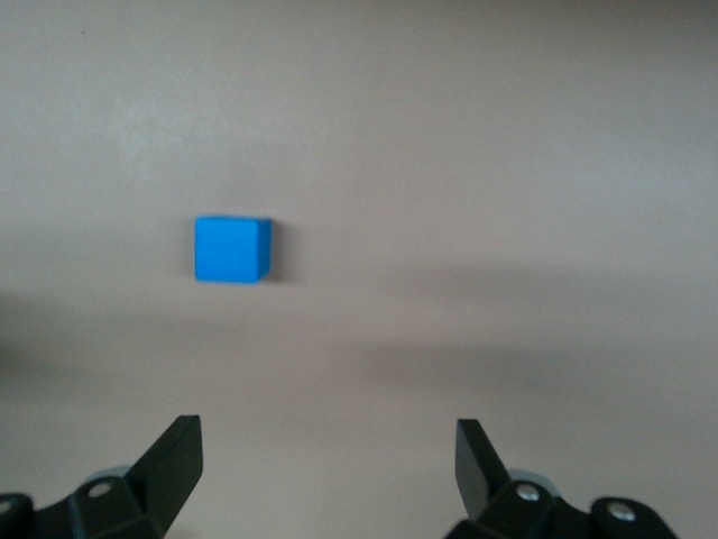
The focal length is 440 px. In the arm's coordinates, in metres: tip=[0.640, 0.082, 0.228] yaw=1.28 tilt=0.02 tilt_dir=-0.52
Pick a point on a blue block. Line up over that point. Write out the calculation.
Blue block: at (232, 246)
Spot straight below the gripper: (348, 304)
Gap right in the picture ≈ -0.084 m
Gap up in the picture ≈ 0.056 m
Picture right, in the arm's axes = (cos(yaw), sin(yaw)) = (cos(1.28), sin(1.28)) = (0.287, 0.958)
Picture up, in the arm's axes = (-sin(yaw), cos(yaw)) = (-0.958, 0.287)
Move = gap right × picture right + gap up × picture up = -0.084 × (0.287, 0.958) + 0.056 × (-0.958, 0.287) = (-0.078, -0.064) m
Goal = tip + move = (0.640, 0.082) + (-0.078, -0.064) = (0.562, 0.018) m
Distance to move = √((-0.078)² + (-0.064)²) = 0.101 m
Lined up already (within 0.02 m)? 0.101 ≥ 0.02, so no
